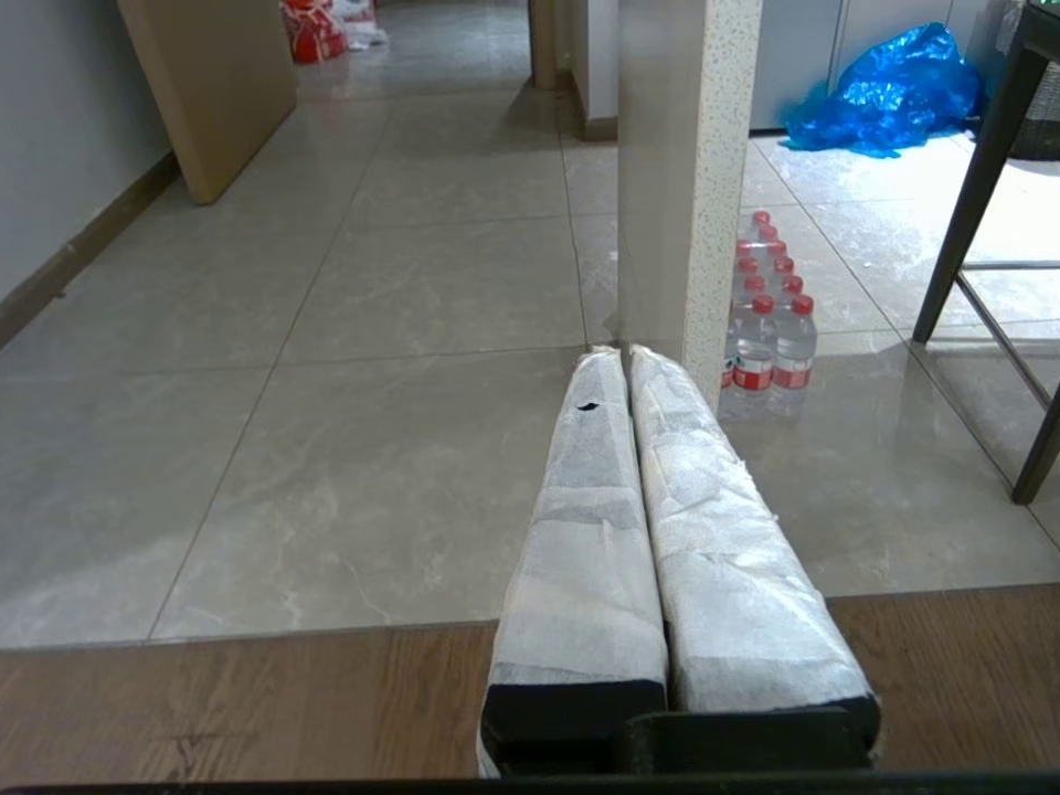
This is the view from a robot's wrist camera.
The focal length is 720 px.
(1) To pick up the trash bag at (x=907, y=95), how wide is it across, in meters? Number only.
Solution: 0.31
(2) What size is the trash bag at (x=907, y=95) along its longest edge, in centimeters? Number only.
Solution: 57
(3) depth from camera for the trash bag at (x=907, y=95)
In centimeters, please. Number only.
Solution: 216
